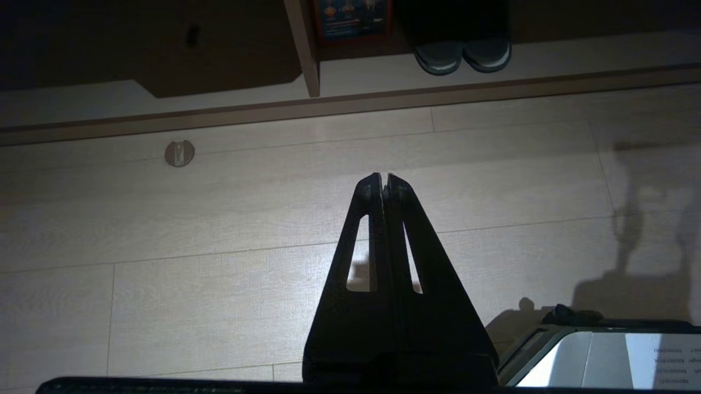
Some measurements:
Judging from the image, how far is the shoe shelf seen at (575, 52) from pixel (494, 71)?
A) 0.07 m
B) 0.15 m
=> B
Pixel (278, 154) and pixel (683, 244): distance?
A) 0.41 m
B) 1.43 m
C) 2.66 m
D) 0.76 m
=> D
Give me the depth of the shoe shelf seen at (575, 52).
A) 0.30 m
B) 0.64 m
=> B
Say how far pixel (524, 278) is from pixel (115, 22).
A) 0.91 m
B) 7.79 m
C) 3.80 m
D) 1.85 m
=> A
how far is pixel (383, 150) from pixel (406, 162) in real life
A) 0.05 m
B) 0.03 m
=> A
What is the depth value of pixel (406, 162)?
A) 1.10 m
B) 0.43 m
C) 1.77 m
D) 0.69 m
=> D
How much distance separates the camera from pixel (524, 278)?
A) 0.63 m
B) 1.72 m
C) 1.04 m
=> A
